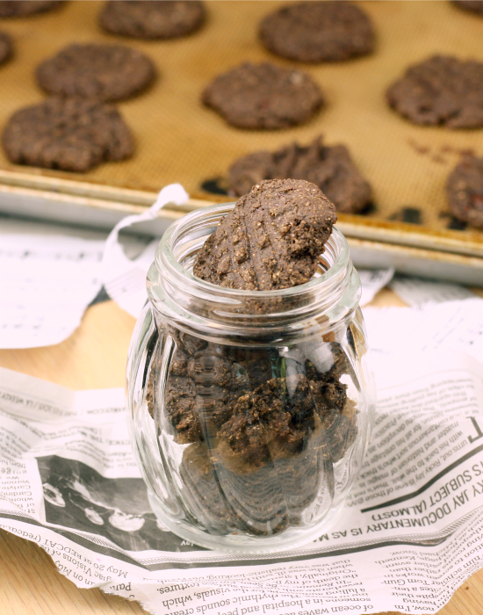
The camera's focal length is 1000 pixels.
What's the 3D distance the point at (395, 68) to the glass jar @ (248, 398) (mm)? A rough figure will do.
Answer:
453
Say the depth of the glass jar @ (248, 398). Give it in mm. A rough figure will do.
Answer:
295
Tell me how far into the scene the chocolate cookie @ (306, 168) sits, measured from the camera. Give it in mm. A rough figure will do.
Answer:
547
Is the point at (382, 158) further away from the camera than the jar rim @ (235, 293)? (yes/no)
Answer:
Yes.
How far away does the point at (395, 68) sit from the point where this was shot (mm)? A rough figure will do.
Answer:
693
